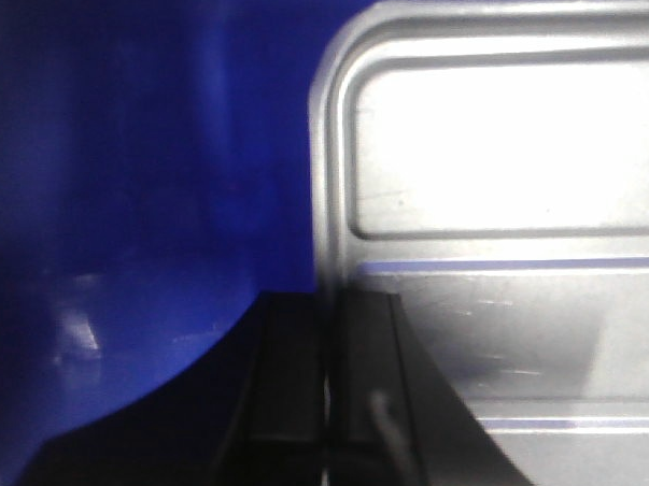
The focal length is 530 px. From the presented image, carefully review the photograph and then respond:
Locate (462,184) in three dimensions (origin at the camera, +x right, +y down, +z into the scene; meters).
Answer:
(0.030, -0.013, 0.114)

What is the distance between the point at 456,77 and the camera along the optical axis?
106mm

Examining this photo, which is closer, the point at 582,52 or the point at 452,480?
the point at 452,480

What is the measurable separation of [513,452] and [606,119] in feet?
0.277

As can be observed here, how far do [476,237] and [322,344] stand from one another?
0.045m

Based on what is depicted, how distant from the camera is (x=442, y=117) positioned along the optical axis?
10.9cm

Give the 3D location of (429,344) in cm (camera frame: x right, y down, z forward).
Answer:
(2.6, 2.5, 13.5)

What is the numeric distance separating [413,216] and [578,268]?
0.135 feet

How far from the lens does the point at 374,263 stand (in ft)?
0.388

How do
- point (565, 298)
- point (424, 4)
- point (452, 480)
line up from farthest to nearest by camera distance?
1. point (565, 298)
2. point (424, 4)
3. point (452, 480)

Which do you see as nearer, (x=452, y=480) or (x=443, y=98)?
(x=452, y=480)

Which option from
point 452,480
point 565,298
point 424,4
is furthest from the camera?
point 565,298

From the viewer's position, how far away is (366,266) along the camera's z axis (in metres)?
0.118

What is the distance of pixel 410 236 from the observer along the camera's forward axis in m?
0.117

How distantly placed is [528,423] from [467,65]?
3.63 inches

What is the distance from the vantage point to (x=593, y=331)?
0.434ft

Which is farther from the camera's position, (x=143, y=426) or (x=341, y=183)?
(x=341, y=183)

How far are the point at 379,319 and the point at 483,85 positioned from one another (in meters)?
0.052

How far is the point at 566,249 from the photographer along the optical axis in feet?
0.395

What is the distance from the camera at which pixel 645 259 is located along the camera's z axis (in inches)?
4.74

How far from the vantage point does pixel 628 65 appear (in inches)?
4.16

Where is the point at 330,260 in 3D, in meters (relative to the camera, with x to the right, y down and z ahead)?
(0.001, 0.004, 0.111)
